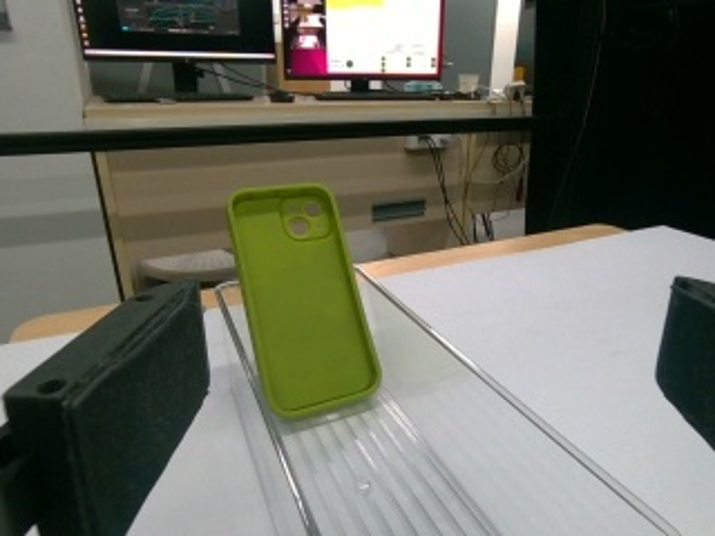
how far away is the point at x=347, y=72 from the camera in this shot
[metres]
Answer: 1.79 m
In this picture, how far from the camera is the point at x=367, y=150, in metres?
Answer: 1.57 m
Tell me how far into the scene the point at x=242, y=432 sits, measured from the camera. [metres]
Answer: 0.30 m
